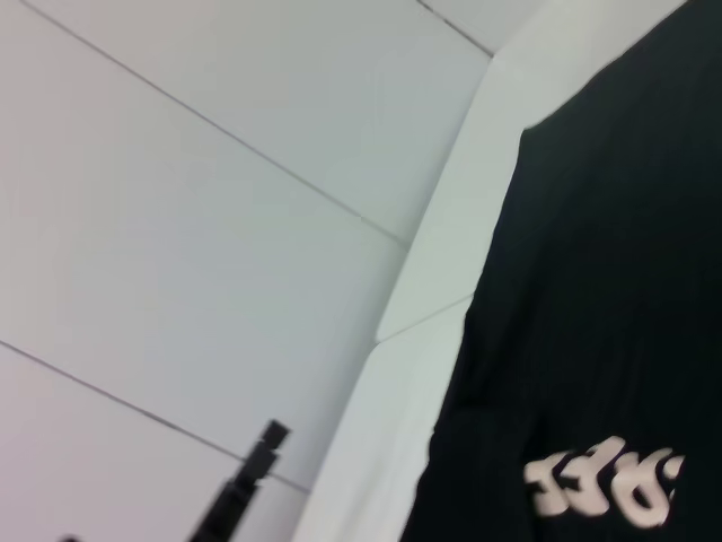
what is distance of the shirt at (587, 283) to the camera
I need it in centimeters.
Approx. 50.5 cm

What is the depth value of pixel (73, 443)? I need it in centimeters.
Approx. 82.3 cm

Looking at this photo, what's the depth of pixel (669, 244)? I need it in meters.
Approx. 0.444 m

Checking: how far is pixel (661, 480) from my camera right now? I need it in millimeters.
Approx. 340 mm

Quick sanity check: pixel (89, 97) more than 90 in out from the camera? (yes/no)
No

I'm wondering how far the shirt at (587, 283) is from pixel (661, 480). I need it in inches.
Approx. 7.5 in

